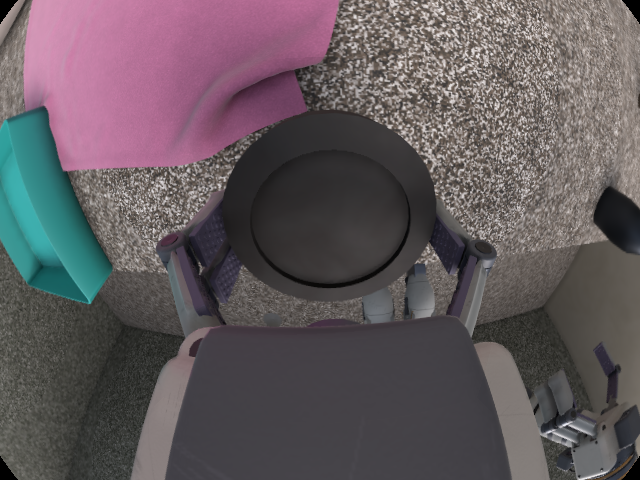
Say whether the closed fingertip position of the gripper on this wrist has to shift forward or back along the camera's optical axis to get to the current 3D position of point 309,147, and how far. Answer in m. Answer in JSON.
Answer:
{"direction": "back", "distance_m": 0.043}

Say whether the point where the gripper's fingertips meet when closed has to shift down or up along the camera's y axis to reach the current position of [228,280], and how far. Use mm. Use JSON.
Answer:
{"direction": "down", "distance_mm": 34}

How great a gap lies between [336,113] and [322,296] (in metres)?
0.10

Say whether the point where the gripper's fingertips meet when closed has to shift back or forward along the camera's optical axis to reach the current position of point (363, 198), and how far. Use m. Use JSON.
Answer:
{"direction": "back", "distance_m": 0.026}

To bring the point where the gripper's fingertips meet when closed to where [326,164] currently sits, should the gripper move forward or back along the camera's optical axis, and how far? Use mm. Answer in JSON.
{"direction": "back", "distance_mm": 35}

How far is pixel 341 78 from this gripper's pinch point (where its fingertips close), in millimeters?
139

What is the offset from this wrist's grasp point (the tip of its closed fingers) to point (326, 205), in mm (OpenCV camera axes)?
(-3, -4, -23)

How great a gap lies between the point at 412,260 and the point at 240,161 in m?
0.10

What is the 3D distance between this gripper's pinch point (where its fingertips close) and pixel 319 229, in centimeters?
1.8

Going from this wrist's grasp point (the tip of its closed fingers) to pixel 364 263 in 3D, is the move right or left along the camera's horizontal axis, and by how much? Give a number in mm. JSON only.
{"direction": "right", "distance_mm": 19}

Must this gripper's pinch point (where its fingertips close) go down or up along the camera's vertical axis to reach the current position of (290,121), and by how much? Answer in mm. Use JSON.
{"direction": "up", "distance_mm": 35}

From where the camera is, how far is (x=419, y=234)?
11.5 cm

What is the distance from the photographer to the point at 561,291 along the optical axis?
4.996 feet

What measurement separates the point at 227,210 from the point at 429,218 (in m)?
0.10

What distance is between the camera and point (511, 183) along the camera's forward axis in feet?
0.73

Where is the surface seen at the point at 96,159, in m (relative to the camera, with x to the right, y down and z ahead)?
(-0.301, -0.109, 0.196)

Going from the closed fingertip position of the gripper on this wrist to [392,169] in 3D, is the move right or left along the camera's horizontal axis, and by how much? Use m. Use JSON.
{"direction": "right", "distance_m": 0.025}

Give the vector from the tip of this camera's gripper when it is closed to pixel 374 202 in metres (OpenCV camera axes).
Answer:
(0.020, -0.006, -0.024)

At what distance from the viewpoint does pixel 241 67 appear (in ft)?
0.50

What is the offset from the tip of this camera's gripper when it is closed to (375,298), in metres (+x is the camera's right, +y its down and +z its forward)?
(0.172, 0.199, 0.583)
